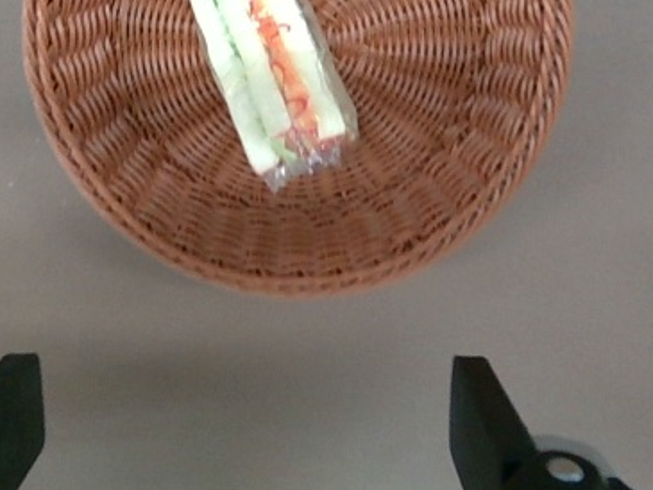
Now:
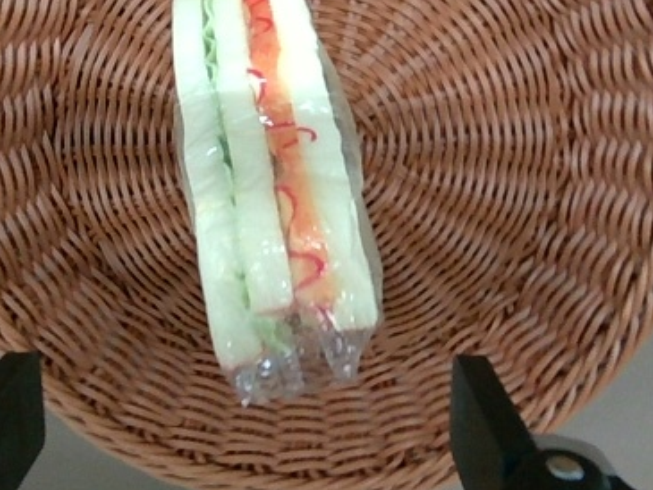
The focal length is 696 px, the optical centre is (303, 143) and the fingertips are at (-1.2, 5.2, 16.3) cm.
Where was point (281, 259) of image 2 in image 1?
[280, 103]
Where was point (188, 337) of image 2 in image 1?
[240, 199]
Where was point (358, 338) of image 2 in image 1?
[338, 142]
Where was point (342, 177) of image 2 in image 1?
[310, 49]
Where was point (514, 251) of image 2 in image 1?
[459, 92]
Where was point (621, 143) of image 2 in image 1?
out of view
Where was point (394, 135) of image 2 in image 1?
[353, 24]
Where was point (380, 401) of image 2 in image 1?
[383, 216]
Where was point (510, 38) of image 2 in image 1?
out of view
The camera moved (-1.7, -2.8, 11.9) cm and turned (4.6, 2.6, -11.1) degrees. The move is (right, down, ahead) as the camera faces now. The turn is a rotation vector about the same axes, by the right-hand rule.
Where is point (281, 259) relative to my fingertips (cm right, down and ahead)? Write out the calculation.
Same point in image 1: (280, 103)
Lens distortion: small
Corrected for the turn = (280, 103) rotated by (-4.6, -2.6, 11.1) degrees = (251, 152)
Disparity in y = 152 − 259 = -107 px
Pixels from centre = 152 − 143 = 9 px
Depth = (focal length × move down − pixels from centre × move ahead) / disparity = (696 × (-2.8) − 9 × 11.9) / (-107) = (-1948.8 − 107.1) / (-107) = -2055.9 / (-107) = 19.2 cm
Right of the camera = (x − centre x) × depth / focal length = (281 − 303) × 19.2 / 696 = -0.6 cm
Down from the camera = (y − centre y) × depth / focal length = (259 − 143) × 19.2 / 696 = 3.2 cm
From the fingertips = (right, down, depth) − fingertips = (-0.6, 3.2, 19.2) − (-1.2, 5.2, 16.3) = (0.6, -2.0, 2.9) cm
Between the fingers? no
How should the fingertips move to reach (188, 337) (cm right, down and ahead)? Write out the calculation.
Same point in image 1: (240, 199)
Lens distortion: small
Corrected for the turn = (240, 199) rotated by (-4.6, -2.6, 11.1) degrees = (192, 239)
Disparity in y = 239 − 337 = -98 px
Pixels from centre = 239 − 143 = 96 px
Depth = (focal length × move down − pixels from centre × move ahead) / disparity = (696 × (-2.8) − 96 × 11.9) / (-98) = (-1948.8 − 1142.4) / (-98) = -3091.2 / (-98) = 31.5 cm
Right of the camera = (x − centre x) × depth / focal length = (188 − 303) × 31.5 / 696 = -5.2 cm
Down from the camera = (y − centre y) × depth / focal length = (337 − 143) × 31.5 / 696 = 8.8 cm
From the fingertips = (right, down, depth) − fingertips = (-5.2, 8.8, 31.5) − (-1.2, 5.2, 16.3) = (-4.0, 3.6, 15.2) cm
Between the fingers? no
